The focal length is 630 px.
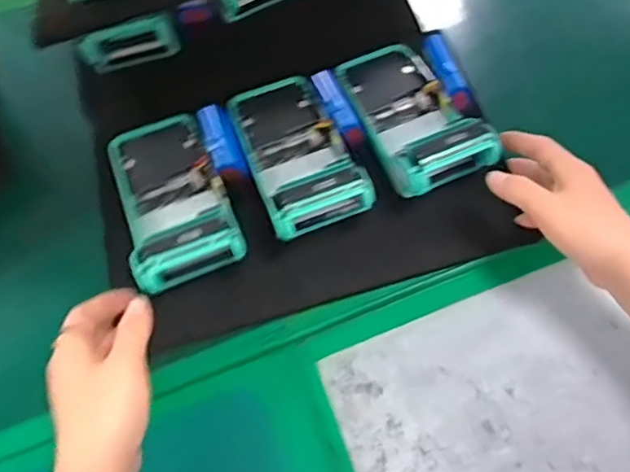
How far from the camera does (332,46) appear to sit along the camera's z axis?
2.341 ft

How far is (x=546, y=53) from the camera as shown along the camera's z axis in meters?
0.693

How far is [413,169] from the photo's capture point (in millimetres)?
475

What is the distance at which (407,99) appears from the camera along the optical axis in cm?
56.8

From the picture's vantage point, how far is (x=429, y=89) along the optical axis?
563 millimetres

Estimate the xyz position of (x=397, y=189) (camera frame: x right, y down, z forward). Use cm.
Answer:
(7.0, -4.0, 53.1)

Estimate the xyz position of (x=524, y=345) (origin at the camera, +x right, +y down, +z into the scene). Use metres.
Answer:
(0.166, 0.087, 0.483)

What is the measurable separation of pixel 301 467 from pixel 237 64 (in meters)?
0.462

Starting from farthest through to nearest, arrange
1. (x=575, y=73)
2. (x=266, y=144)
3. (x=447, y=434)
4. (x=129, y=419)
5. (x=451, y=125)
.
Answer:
(x=575, y=73) → (x=266, y=144) → (x=451, y=125) → (x=447, y=434) → (x=129, y=419)

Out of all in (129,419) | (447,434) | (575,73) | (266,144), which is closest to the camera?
(129,419)

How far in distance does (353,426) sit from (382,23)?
42.6 cm

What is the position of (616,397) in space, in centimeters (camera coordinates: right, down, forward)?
(22.9, 12.3, 45.7)

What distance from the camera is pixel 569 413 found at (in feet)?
1.498

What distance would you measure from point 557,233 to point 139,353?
0.292 meters

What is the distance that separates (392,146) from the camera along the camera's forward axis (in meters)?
0.541

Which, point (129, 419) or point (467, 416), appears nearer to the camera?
point (129, 419)

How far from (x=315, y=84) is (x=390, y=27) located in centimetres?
15.4

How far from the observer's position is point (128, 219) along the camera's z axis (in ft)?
1.720

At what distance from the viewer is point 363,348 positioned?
1.636 feet

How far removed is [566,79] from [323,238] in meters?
0.362

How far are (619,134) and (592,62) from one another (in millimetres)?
84

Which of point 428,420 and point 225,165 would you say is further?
point 225,165
